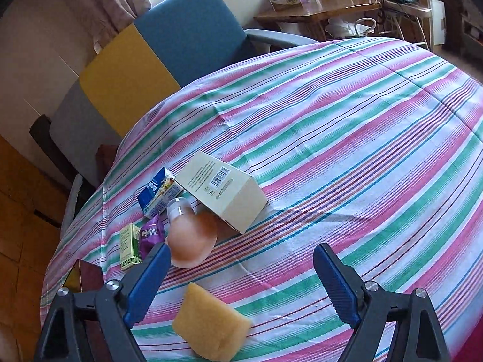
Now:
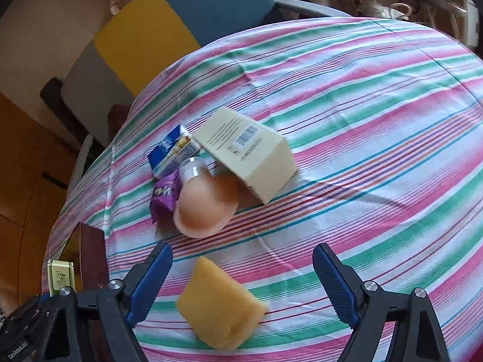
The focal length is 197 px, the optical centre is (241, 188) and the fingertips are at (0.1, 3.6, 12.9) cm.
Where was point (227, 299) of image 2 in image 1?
[218, 317]
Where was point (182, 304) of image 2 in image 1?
[178, 325]
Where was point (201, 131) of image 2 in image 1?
[182, 175]
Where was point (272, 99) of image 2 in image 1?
[244, 137]
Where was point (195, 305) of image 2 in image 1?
[189, 324]
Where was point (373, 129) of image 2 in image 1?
[335, 154]
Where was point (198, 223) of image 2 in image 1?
[186, 255]
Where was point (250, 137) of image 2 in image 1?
[223, 178]
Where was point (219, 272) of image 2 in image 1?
[208, 295]
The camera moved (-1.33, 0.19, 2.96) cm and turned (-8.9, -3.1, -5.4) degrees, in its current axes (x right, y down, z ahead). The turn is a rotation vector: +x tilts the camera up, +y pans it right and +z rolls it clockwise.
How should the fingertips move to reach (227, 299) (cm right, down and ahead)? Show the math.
In image 1: (218, 317)
Lens distortion: too large to triangulate
Depth by eye: about 12.9 cm
Right of the camera: about -1.1 cm
Down from the camera: about 8.2 cm
Offset = (right, down, depth) - fingertips = (-1.1, 8.2, 12.9) - (0.1, 3.6, 12.9) = (-1.2, 4.6, 0.0) cm
Would closing now pinch that exact spot? no
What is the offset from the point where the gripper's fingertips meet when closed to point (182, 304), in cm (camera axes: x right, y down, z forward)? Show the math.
In image 1: (178, 325)
Lens distortion: too large to triangulate
Depth by eye: about 14.2 cm
Right of the camera: about -5.1 cm
Down from the camera: about 9.9 cm
Offset = (right, down, depth) - fingertips = (-5.1, 9.9, 14.2) - (0.1, 3.6, 12.9) = (-5.2, 6.3, 1.3) cm
Would closing now pinch that exact spot? no
